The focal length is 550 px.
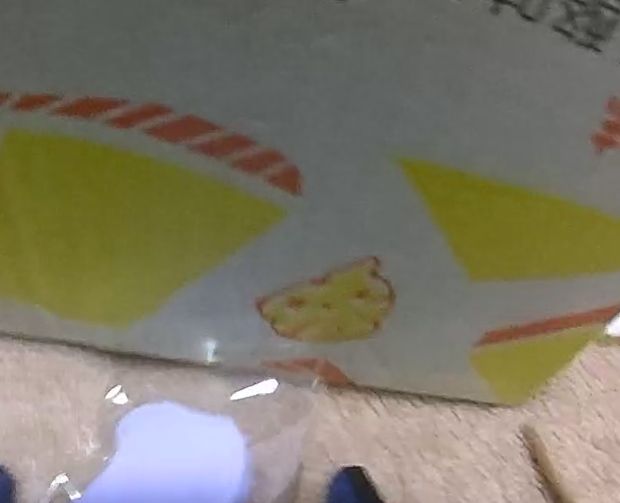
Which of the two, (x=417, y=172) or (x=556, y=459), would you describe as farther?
(x=556, y=459)

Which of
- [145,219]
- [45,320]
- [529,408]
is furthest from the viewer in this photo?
[529,408]

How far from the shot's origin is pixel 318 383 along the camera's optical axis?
0.399 feet

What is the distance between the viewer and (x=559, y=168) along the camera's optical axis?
2.95 inches

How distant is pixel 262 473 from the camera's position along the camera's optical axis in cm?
10.5

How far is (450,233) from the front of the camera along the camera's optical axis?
86 millimetres

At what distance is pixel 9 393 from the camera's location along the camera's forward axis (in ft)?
0.330

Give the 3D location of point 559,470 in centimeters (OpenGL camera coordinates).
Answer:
(6.6, -5.0, -12.1)

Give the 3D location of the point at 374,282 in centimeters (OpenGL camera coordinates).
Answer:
(1.1, -0.5, -9.6)

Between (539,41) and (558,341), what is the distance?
71mm

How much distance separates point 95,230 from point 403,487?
0.082m

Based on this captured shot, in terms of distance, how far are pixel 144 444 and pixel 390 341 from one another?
0.052 metres

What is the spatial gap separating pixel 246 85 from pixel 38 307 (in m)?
0.067

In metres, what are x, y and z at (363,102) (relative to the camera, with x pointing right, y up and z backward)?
(0.007, 0.019, -0.068)

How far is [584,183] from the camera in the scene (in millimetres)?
77

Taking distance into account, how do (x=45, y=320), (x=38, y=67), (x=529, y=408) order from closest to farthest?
(x=38, y=67) < (x=45, y=320) < (x=529, y=408)

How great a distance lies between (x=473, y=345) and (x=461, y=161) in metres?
0.049

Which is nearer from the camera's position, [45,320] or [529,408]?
[45,320]

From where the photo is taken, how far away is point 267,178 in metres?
0.078

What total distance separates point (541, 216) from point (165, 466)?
77mm

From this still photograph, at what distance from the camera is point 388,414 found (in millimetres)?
121

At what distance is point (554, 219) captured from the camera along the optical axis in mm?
83
